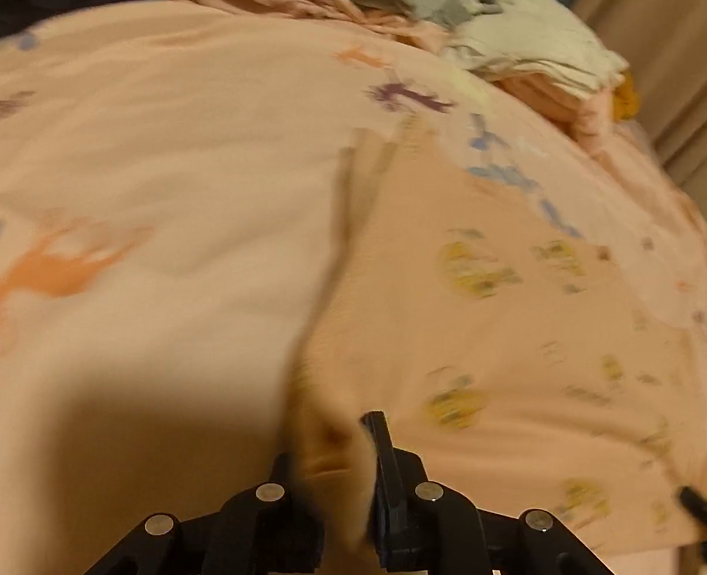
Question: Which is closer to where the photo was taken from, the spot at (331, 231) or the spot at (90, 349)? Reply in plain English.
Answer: Of the spot at (331, 231) and the spot at (90, 349), the shallower in depth is the spot at (90, 349).

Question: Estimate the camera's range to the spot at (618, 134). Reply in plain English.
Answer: The distance from the camera to the spot at (618, 134) comes out to 21in.

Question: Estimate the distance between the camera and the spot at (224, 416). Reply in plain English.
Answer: Measured from the camera, the spot at (224, 416) is 4in away.

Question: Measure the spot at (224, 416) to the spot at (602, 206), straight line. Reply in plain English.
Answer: Between the spot at (224, 416) and the spot at (602, 206), the distance is 19in.

